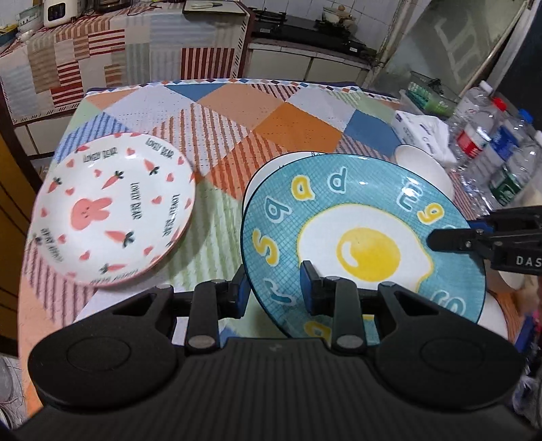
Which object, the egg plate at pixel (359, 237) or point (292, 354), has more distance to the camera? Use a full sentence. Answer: Seen from the camera, of the egg plate at pixel (359, 237) and point (292, 354) the further one is the egg plate at pixel (359, 237).
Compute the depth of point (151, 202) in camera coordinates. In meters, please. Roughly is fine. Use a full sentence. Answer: By my estimate, point (151, 202) is 0.26 meters from the camera.
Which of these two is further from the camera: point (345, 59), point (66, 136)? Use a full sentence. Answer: Depth comparison of point (345, 59) and point (66, 136): the farther is point (345, 59).
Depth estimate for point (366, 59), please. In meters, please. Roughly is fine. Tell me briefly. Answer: Point (366, 59) is at a depth of 1.23 meters.
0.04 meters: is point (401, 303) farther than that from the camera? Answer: Yes
